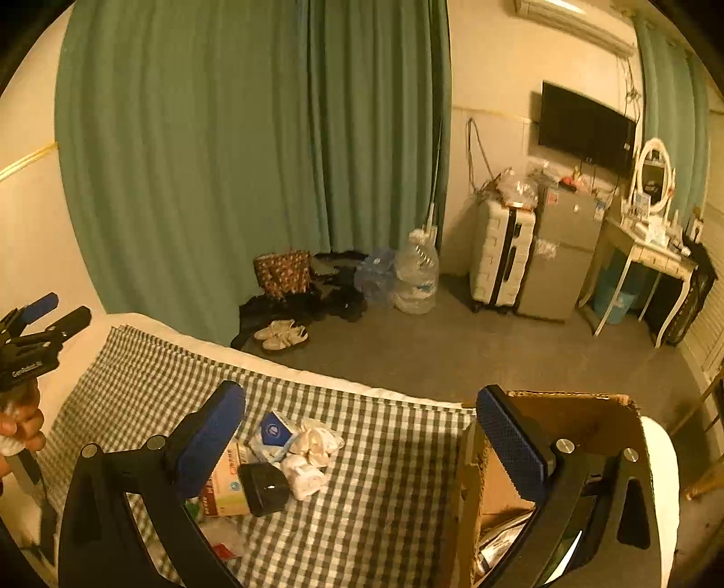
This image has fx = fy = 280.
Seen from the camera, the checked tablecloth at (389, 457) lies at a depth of 339 millimetres.
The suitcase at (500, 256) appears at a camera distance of 1334 millimetres.
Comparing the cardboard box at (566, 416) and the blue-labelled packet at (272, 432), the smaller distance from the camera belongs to the cardboard box.
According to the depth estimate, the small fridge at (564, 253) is 1195 millimetres from the camera.
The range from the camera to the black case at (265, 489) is 272 millimetres.
